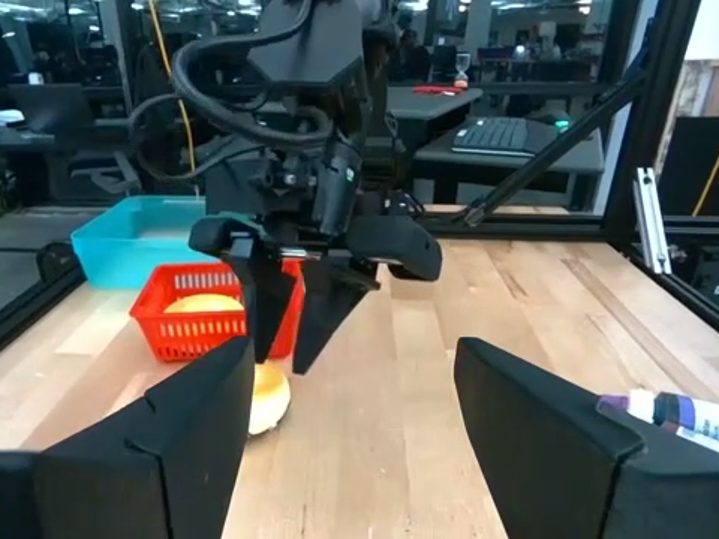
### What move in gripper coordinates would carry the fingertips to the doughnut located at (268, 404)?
Left by 4.1 cm; down by 16.1 cm; forward by 21.2 cm.

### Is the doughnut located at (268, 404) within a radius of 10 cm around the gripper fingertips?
No.

